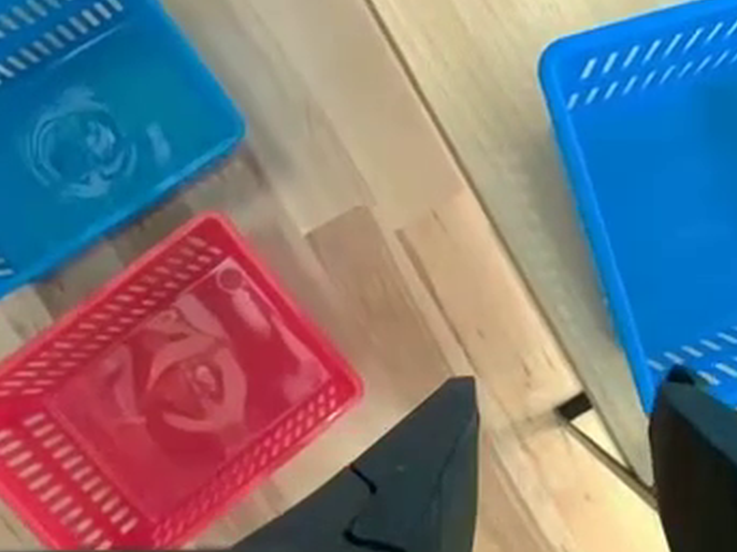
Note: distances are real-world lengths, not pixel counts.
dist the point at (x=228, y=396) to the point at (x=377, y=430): 8 centimeters
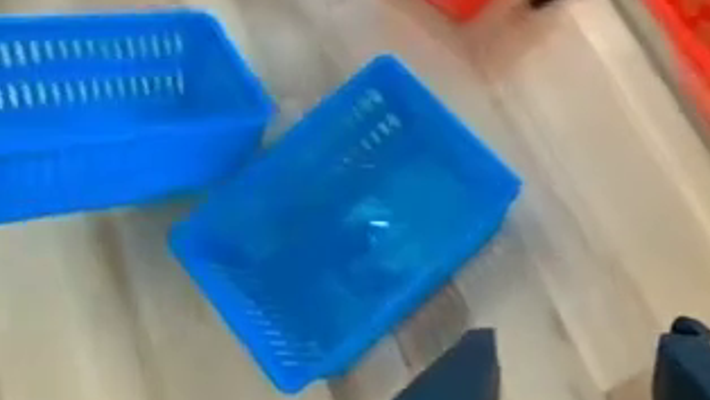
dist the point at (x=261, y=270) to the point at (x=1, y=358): 17 centimeters
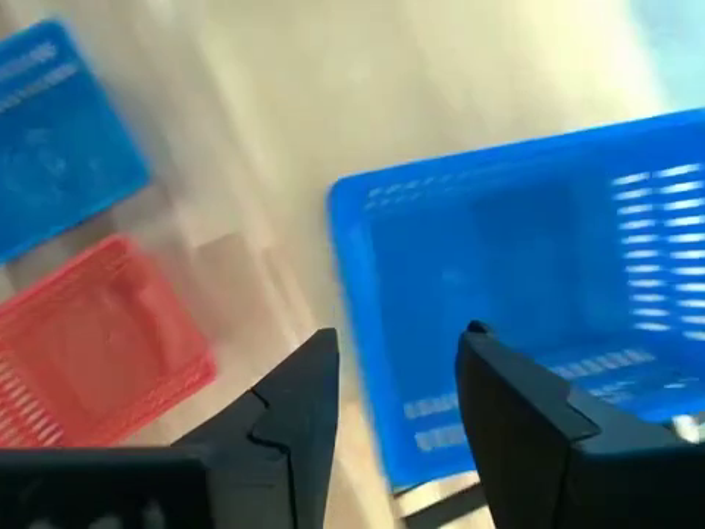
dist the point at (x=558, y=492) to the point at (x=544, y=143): 14 centimeters
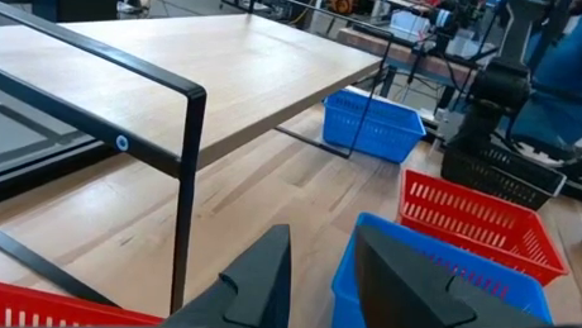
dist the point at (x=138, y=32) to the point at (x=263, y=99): 15 centimeters
